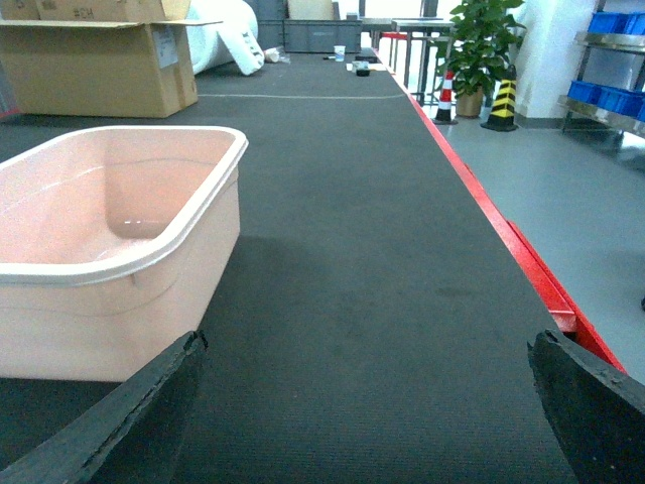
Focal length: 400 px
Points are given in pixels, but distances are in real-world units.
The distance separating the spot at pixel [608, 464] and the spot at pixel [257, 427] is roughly 29.2 centimetres.
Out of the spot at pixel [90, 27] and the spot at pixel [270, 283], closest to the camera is the spot at pixel [270, 283].
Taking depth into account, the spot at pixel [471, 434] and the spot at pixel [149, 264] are 27.4 centimetres apart.
